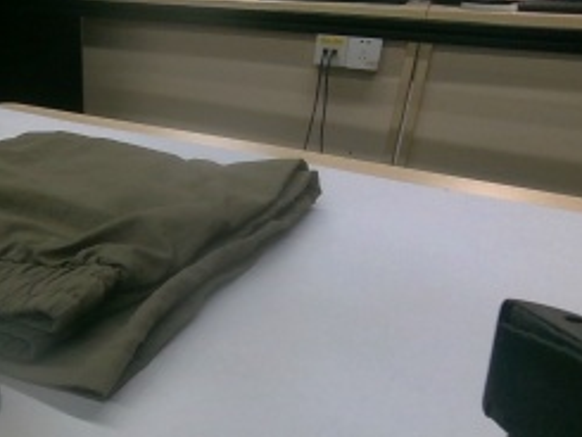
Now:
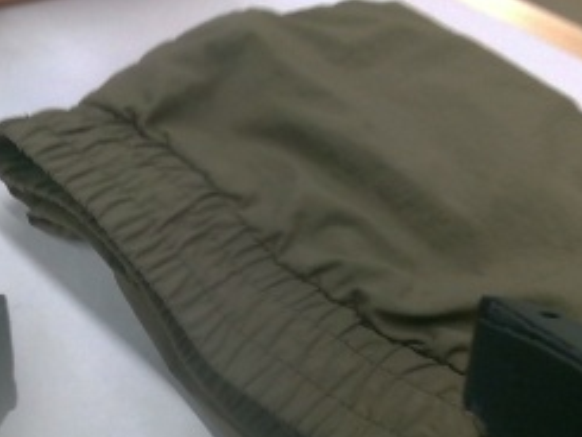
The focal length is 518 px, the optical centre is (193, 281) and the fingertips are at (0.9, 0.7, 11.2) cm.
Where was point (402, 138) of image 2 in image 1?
[57, 184]
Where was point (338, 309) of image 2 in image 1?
[20, 265]
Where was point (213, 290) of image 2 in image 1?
out of view
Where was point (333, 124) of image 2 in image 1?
[7, 183]
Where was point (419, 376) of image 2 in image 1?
[68, 273]
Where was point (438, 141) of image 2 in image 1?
[84, 184]
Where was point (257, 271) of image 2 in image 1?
out of view
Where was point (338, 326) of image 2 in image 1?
[19, 270]
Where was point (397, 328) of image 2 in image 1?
[56, 259]
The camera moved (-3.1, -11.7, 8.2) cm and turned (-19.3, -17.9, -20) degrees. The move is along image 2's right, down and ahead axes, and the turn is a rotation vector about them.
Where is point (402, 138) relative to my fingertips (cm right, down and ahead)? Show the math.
Match in image 1: (57, 184)
Lens distortion: small
Without the rotation = (57, 184) rotated by (19.3, 17.9, 20) degrees = (292, -28)
Parallax in y = -28 - 138 = -166 px
Pixels from centre = -28 - 281 = -309 px
Depth = (focal length × move down - pixels from centre × move ahead) / parallax = (518 × (-11.7) - (-309) × 8.2) / (-166) = (-6060.6 - (-2533.8)) / (-166) = -3526.8 / (-166) = 21.2 cm
Right of the camera = (x - centre x) × depth / focal length = (402 - 193) × 21.2 / 518 = 8.6 cm
Down from the camera = (y - centre y) × depth / focal length = (138 - 281) × 21.2 / 518 = -5.9 cm
Offset = (right, down, depth) - fingertips = (8.6, -5.9, 21.2) - (0.9, 0.7, 11.2) = (7.7, -6.6, 10.0) cm
If I closed now, would that point be between the fingertips? no
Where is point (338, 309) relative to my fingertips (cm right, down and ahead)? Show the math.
Match in image 1: (20, 265)
Lens distortion: small
Without the rotation = (20, 265) rotated by (19.3, 17.9, 20) degrees = (227, 56)
Parallax in y = 56 - 309 = -253 px
Pixels from centre = 56 - 281 = -225 px
Depth = (focal length × move down - pixels from centre × move ahead) / parallax = (518 × (-11.7) - (-225) × 8.2) / (-253) = (-6060.6 - (-1845)) / (-253) = -4215.6 / (-253) = 16.7 cm
Right of the camera = (x - centre x) × depth / focal length = (338 - 193) × 16.7 / 518 = 4.7 cm
Down from the camera = (y - centre y) × depth / focal length = (309 - 281) × 16.7 / 518 = 0.9 cm
Offset = (right, down, depth) - fingertips = (4.7, 0.9, 16.7) - (0.9, 0.7, 11.2) = (3.8, 0.2, 5.5) cm
If I closed now, would that point be between the fingertips? no
